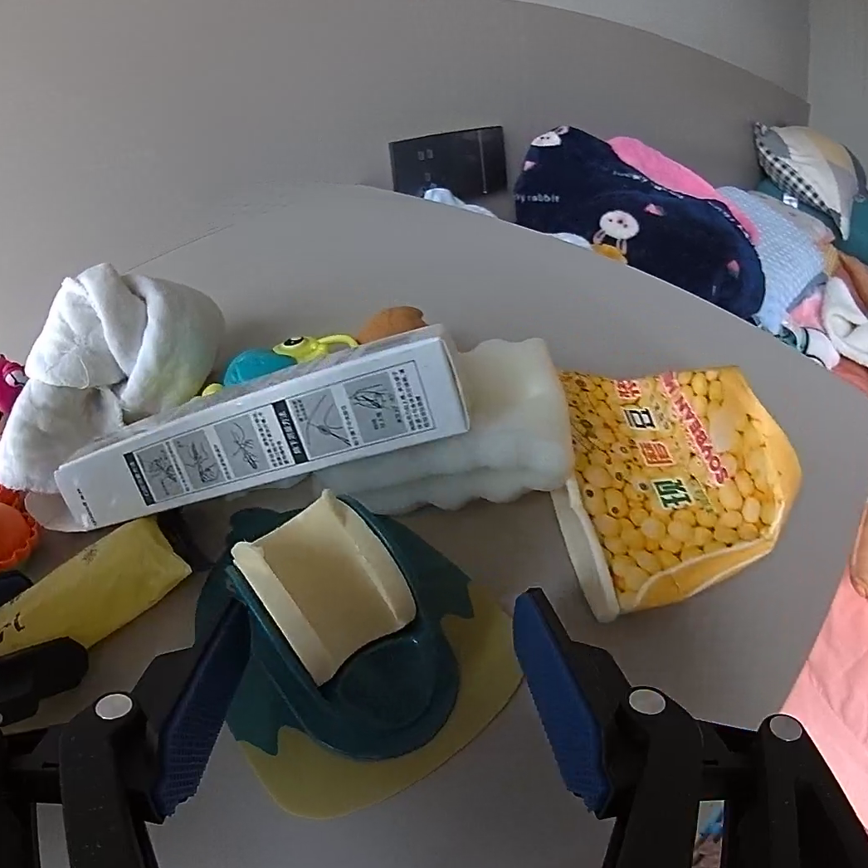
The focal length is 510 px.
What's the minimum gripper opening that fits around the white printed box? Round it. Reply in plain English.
3 cm, roughly.
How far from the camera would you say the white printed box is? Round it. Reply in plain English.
About 13 cm.
